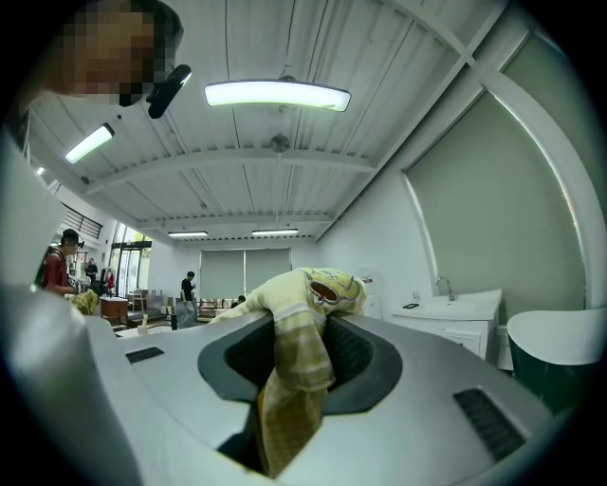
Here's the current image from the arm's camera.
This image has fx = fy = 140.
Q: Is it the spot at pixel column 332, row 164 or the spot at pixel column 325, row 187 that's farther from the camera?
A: The spot at pixel column 325, row 187.
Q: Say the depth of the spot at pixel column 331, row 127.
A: Approx. 1.44 m.
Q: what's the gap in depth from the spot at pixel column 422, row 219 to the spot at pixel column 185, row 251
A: Approx. 2.45 m.
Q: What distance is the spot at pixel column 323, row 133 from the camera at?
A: Approx. 1.52 m.
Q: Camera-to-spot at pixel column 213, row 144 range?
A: Approx. 1.42 m.
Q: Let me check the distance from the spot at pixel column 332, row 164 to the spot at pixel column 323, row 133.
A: Approx. 0.42 m.
